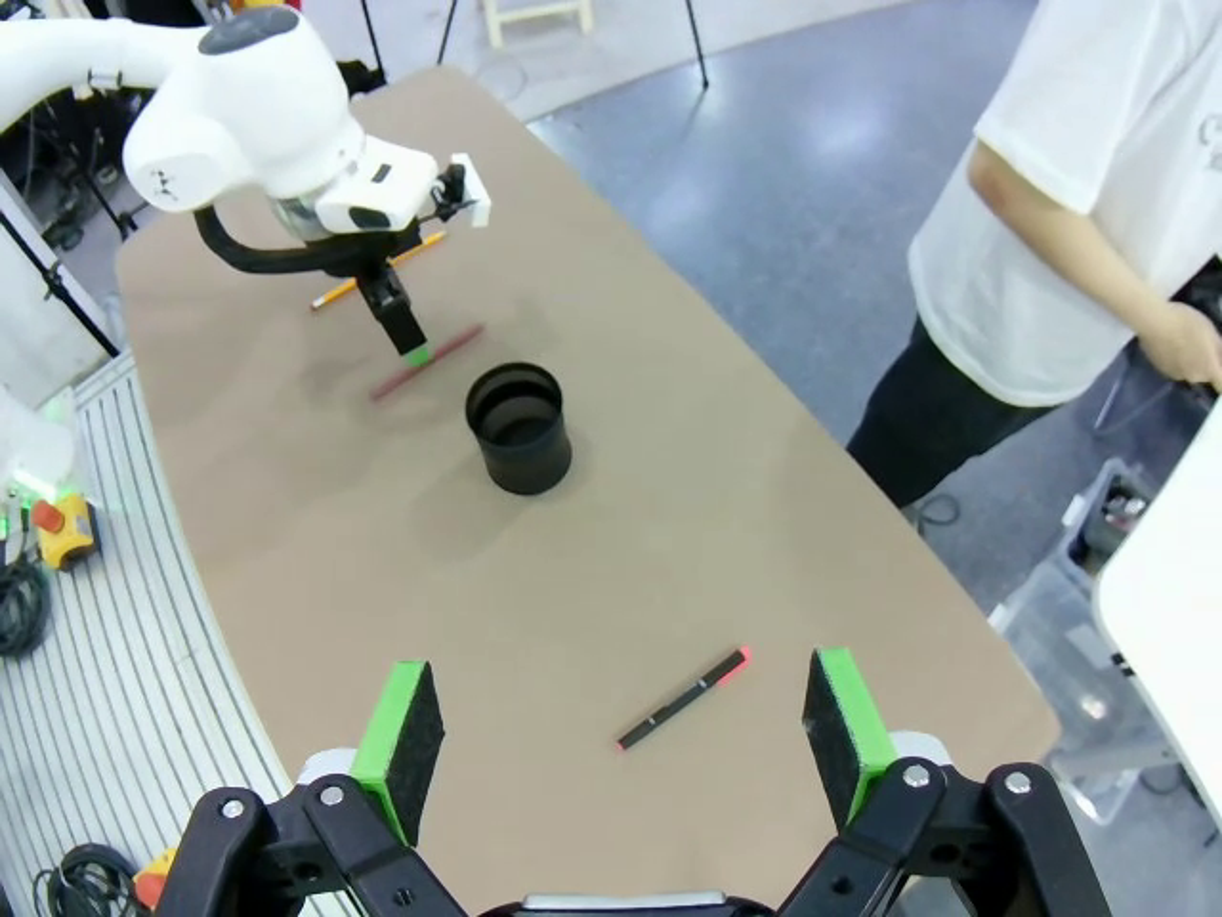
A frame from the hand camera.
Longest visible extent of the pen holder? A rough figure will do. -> It comes to about 5 inches.
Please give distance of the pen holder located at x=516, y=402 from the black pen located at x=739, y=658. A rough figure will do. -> I'd say 12 inches.
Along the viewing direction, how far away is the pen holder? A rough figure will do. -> The camera is 24 inches from the pen holder.
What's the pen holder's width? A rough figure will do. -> Approximately 3 inches.
